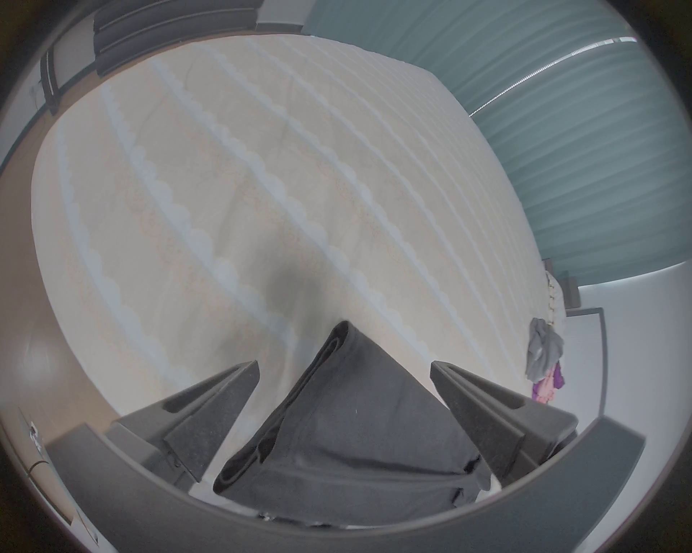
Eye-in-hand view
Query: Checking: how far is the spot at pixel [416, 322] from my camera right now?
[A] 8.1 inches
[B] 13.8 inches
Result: [A] 8.1 inches
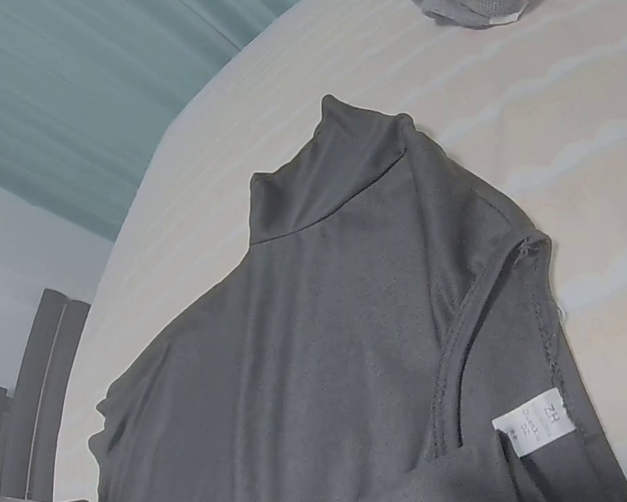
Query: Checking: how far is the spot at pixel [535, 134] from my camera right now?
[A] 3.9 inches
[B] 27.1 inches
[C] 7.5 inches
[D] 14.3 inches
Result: [C] 7.5 inches
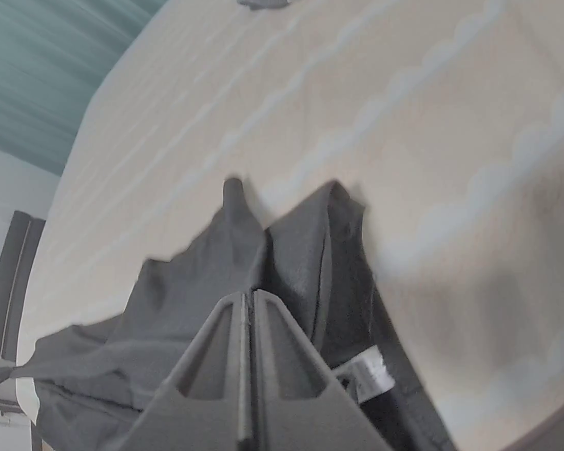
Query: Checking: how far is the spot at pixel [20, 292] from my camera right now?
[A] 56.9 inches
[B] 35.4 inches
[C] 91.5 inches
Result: [A] 56.9 inches
